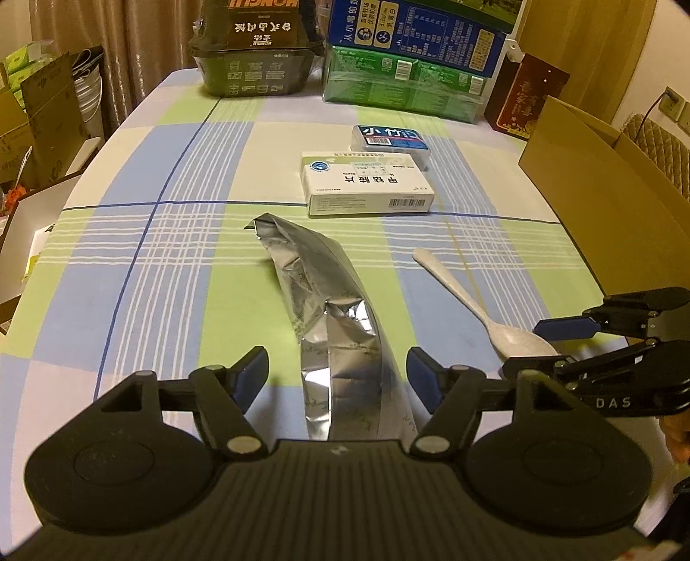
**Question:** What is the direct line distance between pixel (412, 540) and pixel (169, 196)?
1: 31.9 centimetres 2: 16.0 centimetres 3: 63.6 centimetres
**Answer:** 1

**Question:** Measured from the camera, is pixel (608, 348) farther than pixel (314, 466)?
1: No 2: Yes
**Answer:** 2

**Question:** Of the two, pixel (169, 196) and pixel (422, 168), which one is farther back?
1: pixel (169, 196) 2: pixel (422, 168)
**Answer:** 2

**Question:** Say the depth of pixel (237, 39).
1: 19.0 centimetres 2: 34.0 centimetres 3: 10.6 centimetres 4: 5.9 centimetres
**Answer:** 2

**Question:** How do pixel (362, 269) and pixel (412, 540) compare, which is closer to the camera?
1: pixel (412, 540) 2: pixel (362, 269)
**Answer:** 1

